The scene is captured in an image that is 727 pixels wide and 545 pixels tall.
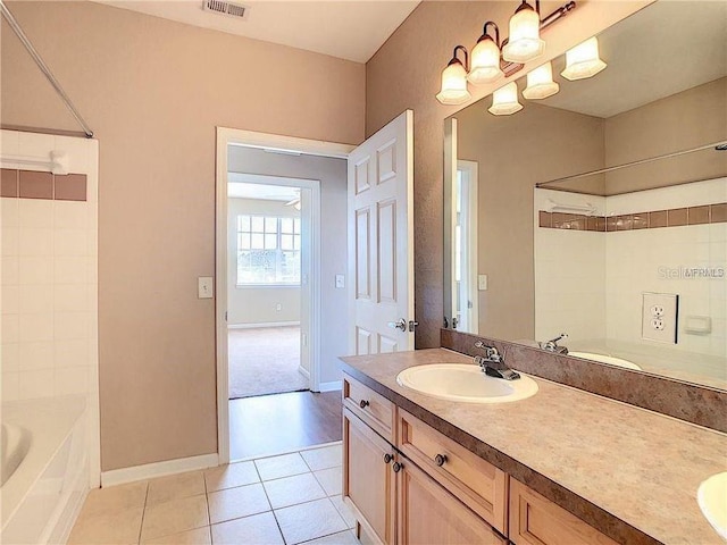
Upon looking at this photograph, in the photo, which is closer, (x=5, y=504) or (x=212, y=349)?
(x=5, y=504)

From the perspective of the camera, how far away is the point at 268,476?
7.82 feet

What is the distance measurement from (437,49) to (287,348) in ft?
15.6

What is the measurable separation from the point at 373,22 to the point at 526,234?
1.65m

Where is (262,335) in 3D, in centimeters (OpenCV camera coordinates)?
(-174, 109, 714)

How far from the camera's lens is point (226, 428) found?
2541 millimetres

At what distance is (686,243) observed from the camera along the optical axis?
1129 mm

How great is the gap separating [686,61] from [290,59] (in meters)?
2.23

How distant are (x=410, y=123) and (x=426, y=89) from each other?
34cm

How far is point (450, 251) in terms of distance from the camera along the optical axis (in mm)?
2047

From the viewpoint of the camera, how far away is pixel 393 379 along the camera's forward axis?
1.48 metres

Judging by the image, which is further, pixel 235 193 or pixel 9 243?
pixel 235 193

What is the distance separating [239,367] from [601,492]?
470 cm

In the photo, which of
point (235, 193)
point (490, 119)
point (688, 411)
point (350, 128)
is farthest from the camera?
point (235, 193)

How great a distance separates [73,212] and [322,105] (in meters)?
1.62

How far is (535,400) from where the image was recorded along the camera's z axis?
1239 millimetres

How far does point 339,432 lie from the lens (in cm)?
301

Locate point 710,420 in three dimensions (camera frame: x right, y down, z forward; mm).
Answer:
(857, 366, 1017)

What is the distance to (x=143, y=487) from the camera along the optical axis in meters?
2.27

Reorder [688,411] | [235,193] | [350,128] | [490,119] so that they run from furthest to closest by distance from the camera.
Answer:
1. [235,193]
2. [350,128]
3. [490,119]
4. [688,411]

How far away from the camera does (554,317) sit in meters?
1.53

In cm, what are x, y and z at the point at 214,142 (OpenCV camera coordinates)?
(-91, -79, 250)

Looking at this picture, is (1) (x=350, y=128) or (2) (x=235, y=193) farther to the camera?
(2) (x=235, y=193)
